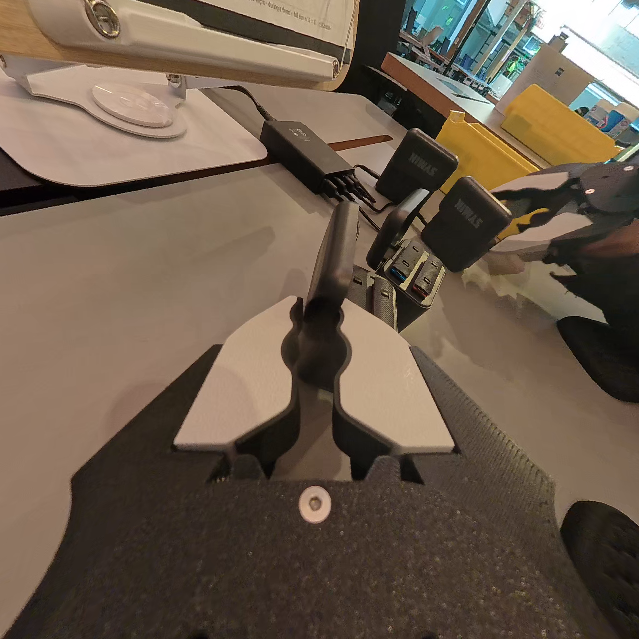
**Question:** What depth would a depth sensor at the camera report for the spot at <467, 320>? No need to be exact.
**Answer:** 0.30 m

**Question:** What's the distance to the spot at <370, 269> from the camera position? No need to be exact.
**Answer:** 0.28 m

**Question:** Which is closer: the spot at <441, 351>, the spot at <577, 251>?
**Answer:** the spot at <441, 351>

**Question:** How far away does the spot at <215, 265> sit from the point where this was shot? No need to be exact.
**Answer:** 0.20 m

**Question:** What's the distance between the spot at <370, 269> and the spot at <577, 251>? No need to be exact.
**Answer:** 0.27 m

